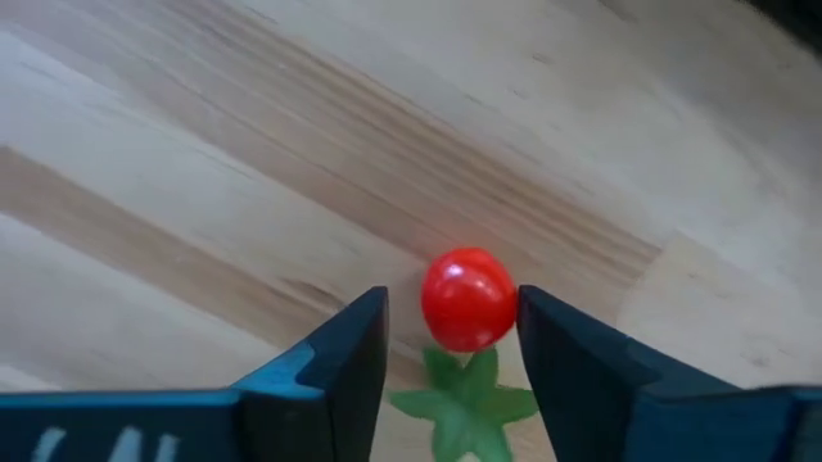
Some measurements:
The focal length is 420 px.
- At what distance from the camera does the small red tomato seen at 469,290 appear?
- That's 102 millimeters.
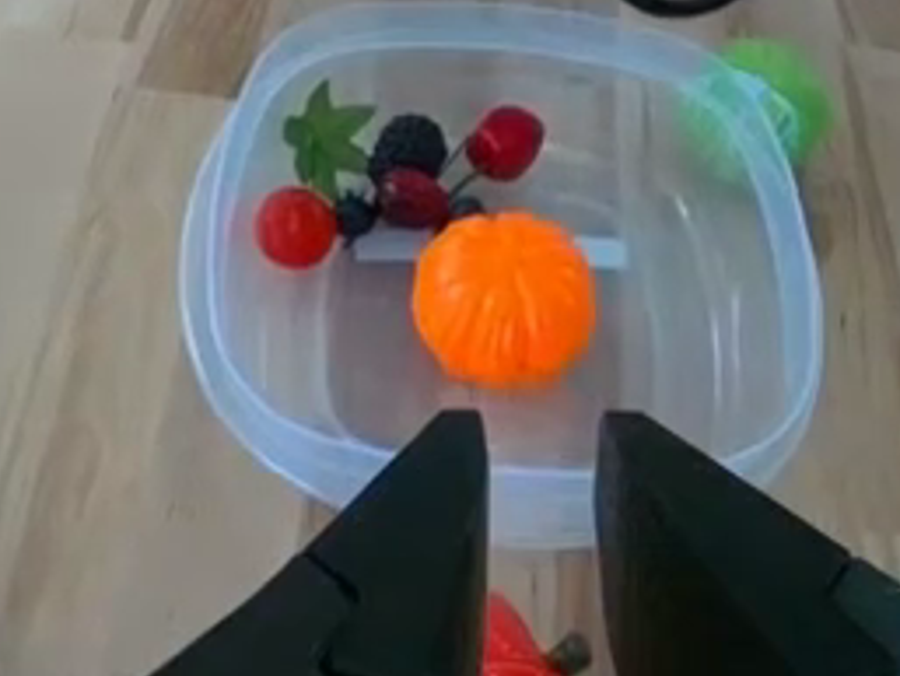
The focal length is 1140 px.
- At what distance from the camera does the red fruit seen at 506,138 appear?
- That's 355 millimeters.
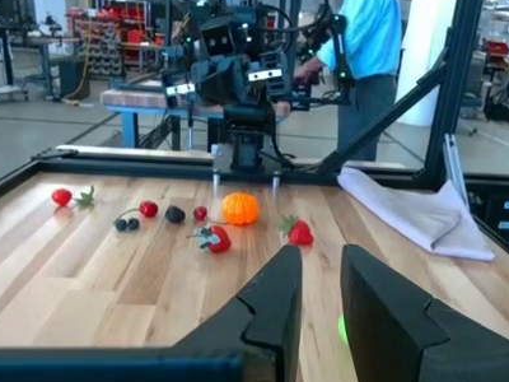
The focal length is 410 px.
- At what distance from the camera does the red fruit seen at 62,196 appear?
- That's 586 millimeters.
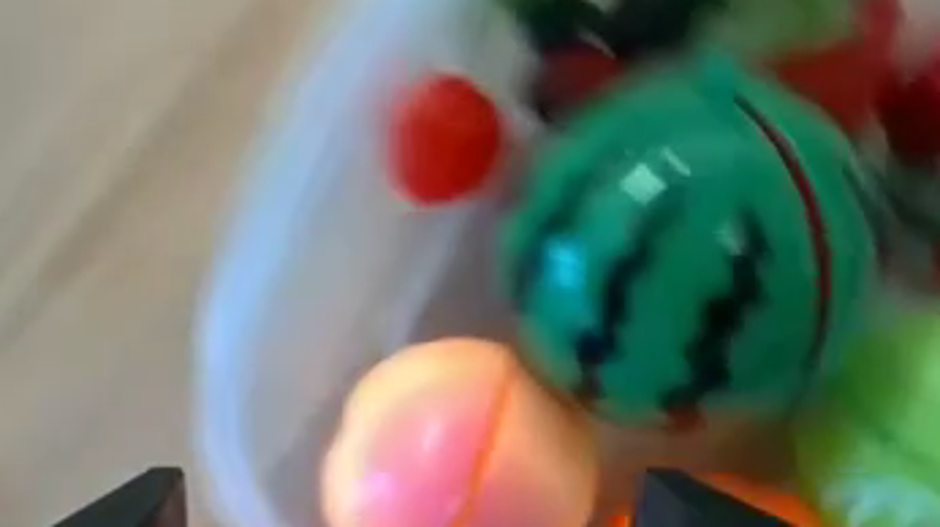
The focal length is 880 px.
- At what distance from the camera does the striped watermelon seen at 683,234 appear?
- That's 133 millimeters.
